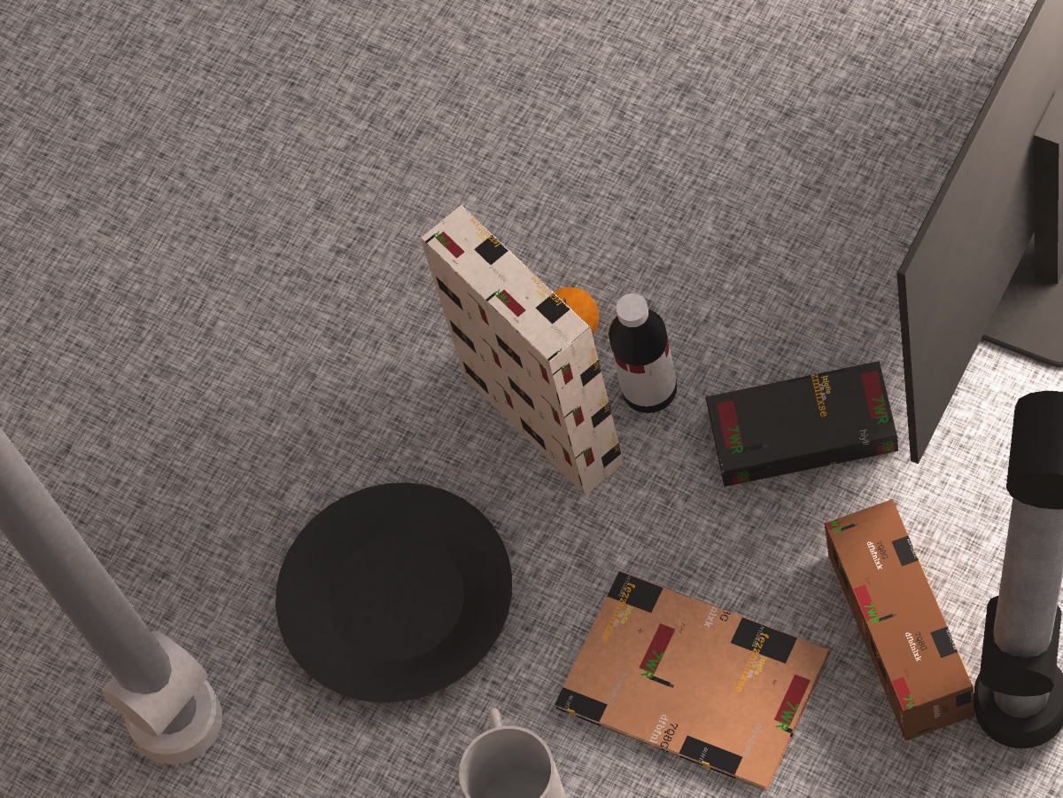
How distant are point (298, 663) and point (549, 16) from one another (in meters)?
0.780

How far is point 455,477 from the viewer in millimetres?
3438

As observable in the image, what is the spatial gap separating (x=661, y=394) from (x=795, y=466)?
0.153 m

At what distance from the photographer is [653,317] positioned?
3331 millimetres

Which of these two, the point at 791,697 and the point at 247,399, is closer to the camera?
the point at 791,697

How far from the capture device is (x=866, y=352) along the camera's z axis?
344.2 centimetres

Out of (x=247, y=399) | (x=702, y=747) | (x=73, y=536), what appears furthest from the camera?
(x=247, y=399)

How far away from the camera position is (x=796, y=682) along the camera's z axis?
3.279m

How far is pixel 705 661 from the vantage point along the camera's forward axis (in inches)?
129.98

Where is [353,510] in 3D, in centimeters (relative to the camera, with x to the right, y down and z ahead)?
(-17.6, 11.0, 341.9)

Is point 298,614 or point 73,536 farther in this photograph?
point 298,614

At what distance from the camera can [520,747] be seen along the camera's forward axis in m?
3.227

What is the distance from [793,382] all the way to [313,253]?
1.753 ft

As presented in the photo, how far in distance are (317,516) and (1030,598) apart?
788 millimetres

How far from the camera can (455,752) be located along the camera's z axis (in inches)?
130.09

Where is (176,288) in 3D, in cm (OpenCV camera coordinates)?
(-36.8, -11.5, 358.0)

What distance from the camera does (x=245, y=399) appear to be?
3.510 meters
